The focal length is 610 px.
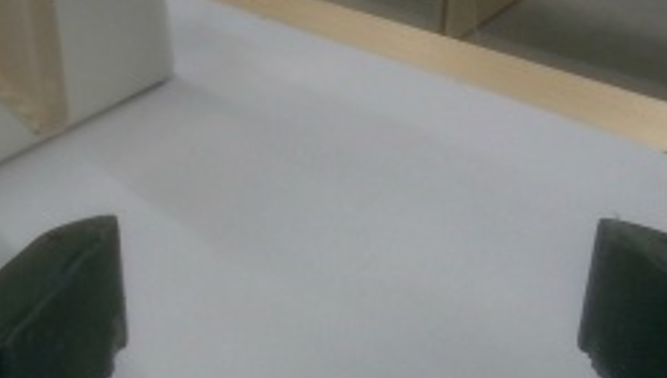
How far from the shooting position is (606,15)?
7.049ft

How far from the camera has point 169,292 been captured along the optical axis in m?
0.297

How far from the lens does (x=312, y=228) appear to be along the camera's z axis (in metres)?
0.332

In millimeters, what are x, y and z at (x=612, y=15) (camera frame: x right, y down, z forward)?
(948, -592, 2147)

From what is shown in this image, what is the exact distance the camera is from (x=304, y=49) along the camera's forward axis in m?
0.499

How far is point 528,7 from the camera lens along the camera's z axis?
2223 mm

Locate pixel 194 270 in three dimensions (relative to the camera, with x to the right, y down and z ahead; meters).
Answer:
(-0.072, 0.042, 0.309)

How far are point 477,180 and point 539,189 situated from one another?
3.4 cm

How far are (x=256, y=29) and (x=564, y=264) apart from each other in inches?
13.21

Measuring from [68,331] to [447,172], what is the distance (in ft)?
1.025

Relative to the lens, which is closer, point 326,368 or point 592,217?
point 326,368

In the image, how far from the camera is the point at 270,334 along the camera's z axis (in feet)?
0.910

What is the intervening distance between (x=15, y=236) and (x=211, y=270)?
119 mm

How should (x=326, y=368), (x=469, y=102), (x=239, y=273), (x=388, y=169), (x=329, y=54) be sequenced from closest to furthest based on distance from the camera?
(x=326, y=368) < (x=239, y=273) < (x=388, y=169) < (x=469, y=102) < (x=329, y=54)

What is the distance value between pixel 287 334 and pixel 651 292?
210 mm

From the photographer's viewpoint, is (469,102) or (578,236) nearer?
(578,236)

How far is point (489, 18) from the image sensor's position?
214.7 cm

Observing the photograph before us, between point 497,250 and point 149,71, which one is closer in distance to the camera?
point 497,250

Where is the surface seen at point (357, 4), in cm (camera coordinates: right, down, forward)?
(8.5, -68.3, 228.2)

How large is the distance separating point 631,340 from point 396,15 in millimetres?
2208

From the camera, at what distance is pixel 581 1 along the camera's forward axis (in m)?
2.248

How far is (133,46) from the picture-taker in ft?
1.383

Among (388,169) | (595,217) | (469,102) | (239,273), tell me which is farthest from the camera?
(469,102)
